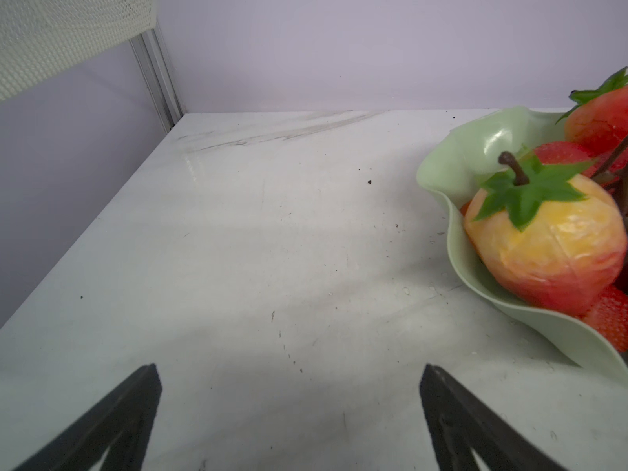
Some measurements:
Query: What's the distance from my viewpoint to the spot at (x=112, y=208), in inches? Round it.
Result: 10 inches.
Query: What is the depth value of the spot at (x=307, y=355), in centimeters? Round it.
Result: 17 centimeters.
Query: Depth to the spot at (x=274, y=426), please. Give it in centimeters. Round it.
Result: 14 centimeters.
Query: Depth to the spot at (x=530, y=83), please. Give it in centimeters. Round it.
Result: 39 centimeters.
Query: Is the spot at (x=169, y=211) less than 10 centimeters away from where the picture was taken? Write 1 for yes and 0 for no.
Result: 0
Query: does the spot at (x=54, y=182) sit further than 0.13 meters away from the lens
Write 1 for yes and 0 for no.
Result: 1
